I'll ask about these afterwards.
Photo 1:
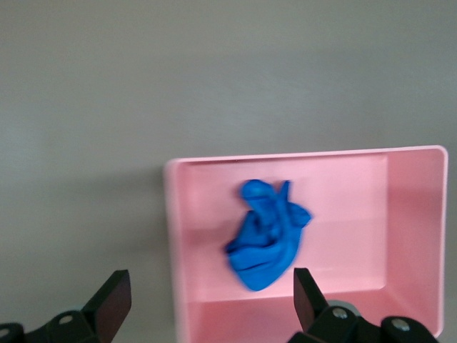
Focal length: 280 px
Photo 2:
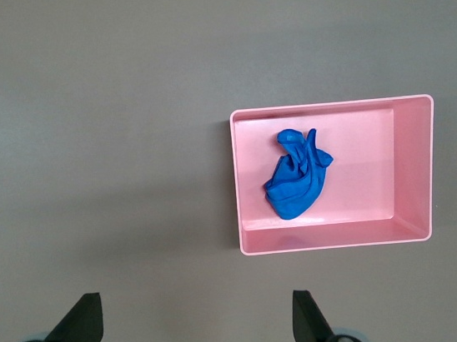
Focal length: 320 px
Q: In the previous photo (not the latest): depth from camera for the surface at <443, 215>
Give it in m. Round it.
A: 0.32 meters
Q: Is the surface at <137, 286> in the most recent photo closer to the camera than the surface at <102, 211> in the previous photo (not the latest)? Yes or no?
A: no
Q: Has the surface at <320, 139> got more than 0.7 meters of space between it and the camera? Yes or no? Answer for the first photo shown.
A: no
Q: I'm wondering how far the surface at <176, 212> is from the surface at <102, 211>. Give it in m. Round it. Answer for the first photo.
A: 0.15 meters
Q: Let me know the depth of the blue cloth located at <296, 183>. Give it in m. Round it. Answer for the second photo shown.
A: 0.59 meters
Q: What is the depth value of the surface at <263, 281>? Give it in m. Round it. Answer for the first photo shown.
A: 0.41 meters
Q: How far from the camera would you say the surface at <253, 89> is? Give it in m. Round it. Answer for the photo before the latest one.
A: 0.39 meters
